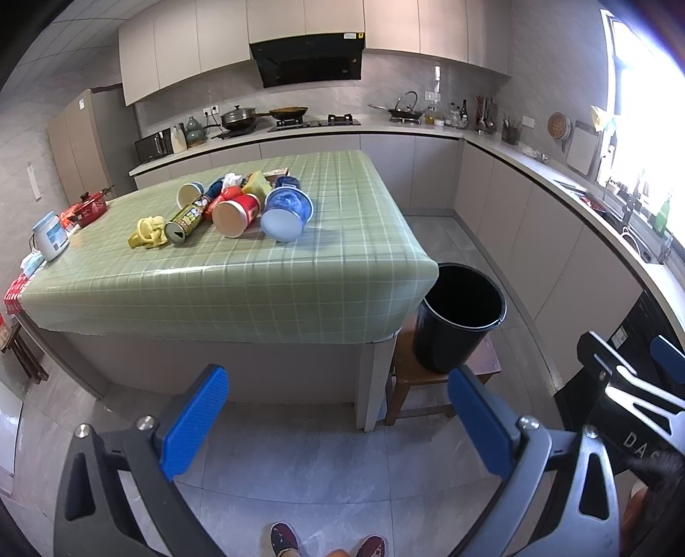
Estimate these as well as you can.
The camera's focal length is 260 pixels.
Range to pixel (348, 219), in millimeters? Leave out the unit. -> 419
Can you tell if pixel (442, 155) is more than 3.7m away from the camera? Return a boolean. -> false
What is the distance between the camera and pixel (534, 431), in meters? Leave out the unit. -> 0.059
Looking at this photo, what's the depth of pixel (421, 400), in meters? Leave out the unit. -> 0.992
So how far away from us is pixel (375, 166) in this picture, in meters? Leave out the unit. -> 1.794
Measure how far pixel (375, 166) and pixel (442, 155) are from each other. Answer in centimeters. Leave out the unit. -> 53.7
